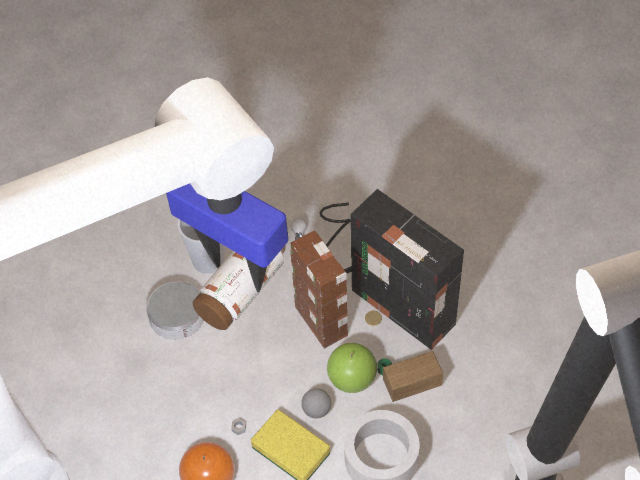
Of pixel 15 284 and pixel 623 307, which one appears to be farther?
pixel 15 284

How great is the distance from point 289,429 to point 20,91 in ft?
2.600

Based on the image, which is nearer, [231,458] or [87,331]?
[231,458]

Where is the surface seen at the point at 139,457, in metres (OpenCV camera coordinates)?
(-0.255, 0.308, 1.932)

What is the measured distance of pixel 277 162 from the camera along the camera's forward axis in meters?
2.208

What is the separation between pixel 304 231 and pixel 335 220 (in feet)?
0.179

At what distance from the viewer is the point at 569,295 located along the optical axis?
6.749 feet

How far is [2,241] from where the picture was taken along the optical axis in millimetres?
1406

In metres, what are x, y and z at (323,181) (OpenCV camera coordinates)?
(0.006, -0.094, 2.185)

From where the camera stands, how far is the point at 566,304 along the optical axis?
6.722ft

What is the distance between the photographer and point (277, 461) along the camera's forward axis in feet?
6.237

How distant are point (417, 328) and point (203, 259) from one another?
33.8cm

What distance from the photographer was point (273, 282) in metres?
2.084

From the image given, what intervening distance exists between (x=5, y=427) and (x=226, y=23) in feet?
3.146

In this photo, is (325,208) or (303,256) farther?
(325,208)

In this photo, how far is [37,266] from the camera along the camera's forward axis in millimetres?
2112

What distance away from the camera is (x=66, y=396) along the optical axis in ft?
6.523

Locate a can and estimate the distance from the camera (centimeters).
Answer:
[173, 310], 202.2 centimeters
